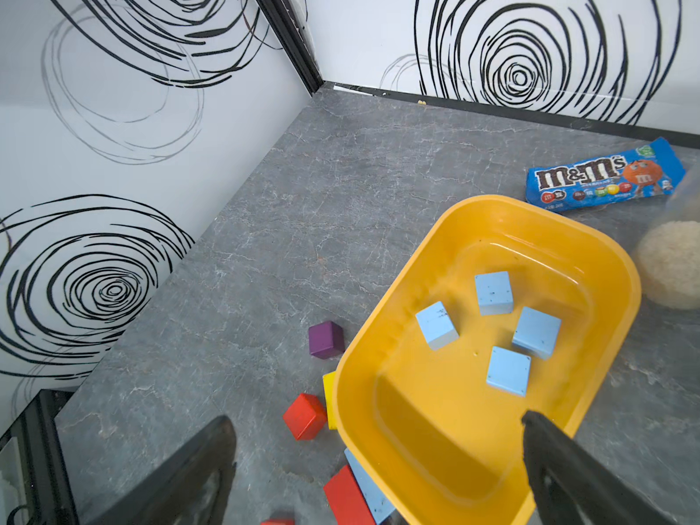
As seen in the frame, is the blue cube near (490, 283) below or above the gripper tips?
Above
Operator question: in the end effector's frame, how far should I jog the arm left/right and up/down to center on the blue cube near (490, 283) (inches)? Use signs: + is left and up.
(-4.1, -2.2)
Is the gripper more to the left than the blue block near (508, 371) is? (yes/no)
Yes
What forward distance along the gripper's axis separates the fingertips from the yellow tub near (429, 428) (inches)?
4.6
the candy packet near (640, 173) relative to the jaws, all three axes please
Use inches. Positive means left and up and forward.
(-10.2, +1.1, +9.3)
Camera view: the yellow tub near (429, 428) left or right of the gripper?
right
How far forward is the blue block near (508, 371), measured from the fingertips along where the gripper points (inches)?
4.6
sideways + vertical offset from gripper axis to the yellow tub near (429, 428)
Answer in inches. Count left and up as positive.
(-1.8, -6.4)
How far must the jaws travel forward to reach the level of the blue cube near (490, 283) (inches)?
7.0
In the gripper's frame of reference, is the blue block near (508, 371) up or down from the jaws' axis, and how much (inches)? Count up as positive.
-3.9
